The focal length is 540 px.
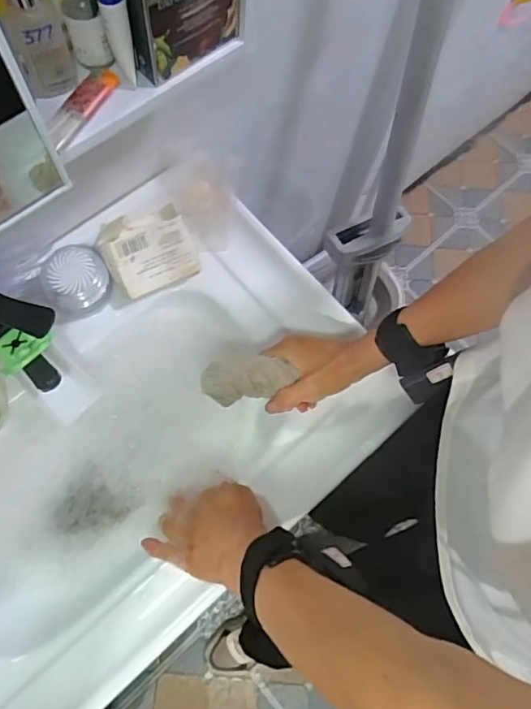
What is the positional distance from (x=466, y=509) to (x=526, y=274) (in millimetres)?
190

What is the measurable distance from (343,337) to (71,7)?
16.28 inches

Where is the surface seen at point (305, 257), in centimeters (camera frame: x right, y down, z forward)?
(10.1, -24.6, 135.2)

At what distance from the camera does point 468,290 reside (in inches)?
18.16

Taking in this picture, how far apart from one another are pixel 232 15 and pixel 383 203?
520 mm

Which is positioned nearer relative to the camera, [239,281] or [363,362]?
[363,362]

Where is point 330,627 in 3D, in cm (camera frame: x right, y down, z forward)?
(3.6, 15.2, 32.6)

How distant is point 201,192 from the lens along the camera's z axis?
634 millimetres

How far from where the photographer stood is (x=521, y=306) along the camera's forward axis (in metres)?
0.363

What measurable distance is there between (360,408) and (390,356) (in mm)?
94

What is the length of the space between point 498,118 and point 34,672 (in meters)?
1.823

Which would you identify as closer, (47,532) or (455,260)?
(47,532)

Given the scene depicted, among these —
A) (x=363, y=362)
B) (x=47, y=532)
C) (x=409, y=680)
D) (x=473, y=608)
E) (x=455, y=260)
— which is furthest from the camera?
(x=455, y=260)

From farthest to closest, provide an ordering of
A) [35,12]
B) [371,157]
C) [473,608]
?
[371,157] → [473,608] → [35,12]

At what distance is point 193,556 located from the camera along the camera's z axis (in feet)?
1.721

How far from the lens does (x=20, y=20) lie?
1.090ft

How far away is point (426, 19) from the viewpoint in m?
0.551

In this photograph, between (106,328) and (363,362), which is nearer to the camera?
(363,362)

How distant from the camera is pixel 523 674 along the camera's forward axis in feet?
1.346

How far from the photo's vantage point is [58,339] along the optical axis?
0.614 m

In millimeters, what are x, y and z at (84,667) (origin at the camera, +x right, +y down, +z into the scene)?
(-169, 288, 531)

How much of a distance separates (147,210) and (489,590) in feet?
1.644

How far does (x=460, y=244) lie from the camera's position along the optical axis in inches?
59.82
